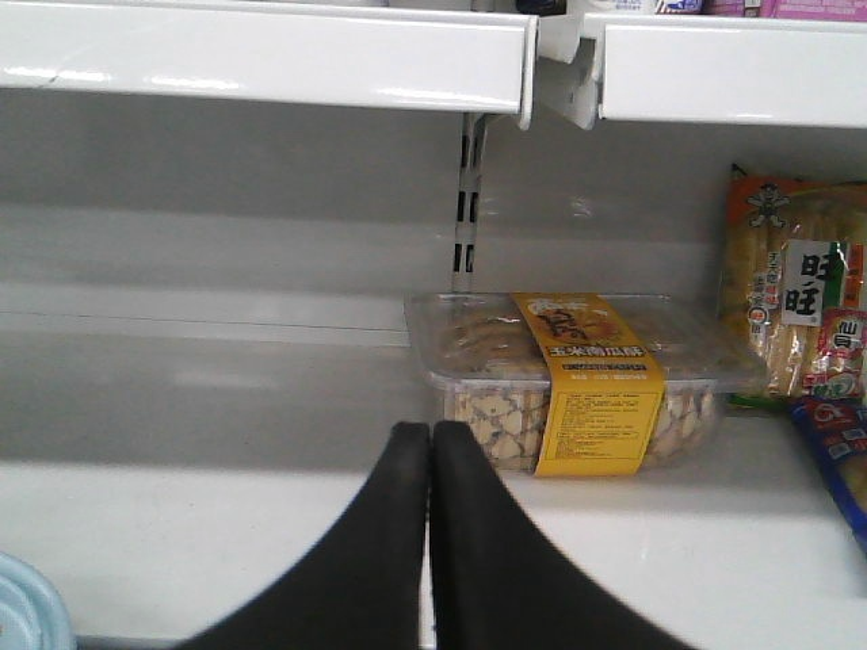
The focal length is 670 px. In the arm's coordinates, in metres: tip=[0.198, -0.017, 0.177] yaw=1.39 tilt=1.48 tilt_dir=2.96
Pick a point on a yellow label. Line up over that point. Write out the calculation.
Yellow label: pixel (606, 378)
Going straight down, the gripper lands: below the picture
Gap right in the picture ≈ 0.121 m
Gap up in the picture ≈ 0.262 m
Picture right, in the arm's axes = (cos(yaw), sin(yaw)) = (cos(1.39), sin(1.39)) = (0.180, 0.984)
Picture up, in the arm's axes = (-sin(yaw), cos(yaw)) = (-0.984, 0.180)
Move = gap right × picture right + gap up × picture up = 0.121 × (0.180, 0.984) + 0.262 × (-0.984, 0.180) = (-0.236, 0.166) m
New position = tip + move = (0.198, -0.017) + (-0.236, 0.166) = (-0.038, 0.149) m
Distance to move = √((-0.236)² + 0.166²) = 0.289 m
Already lined up (within 0.02 m)? 0.289 ≥ 0.02, so no
